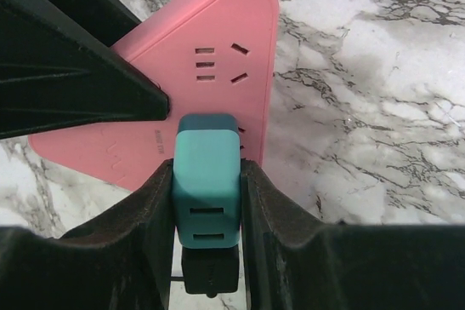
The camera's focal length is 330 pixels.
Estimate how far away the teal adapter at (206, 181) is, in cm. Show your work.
Real size ≈ 5.5 cm
Edges: (206, 115), (206, 248)
Apparent size = 248 - 115 = 133 px
Depth = focal length * real size / apparent size = 330 * 5.5 / 133 = 13.6 cm
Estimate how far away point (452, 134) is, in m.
0.180
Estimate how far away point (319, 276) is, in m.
0.043
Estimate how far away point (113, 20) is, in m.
0.152
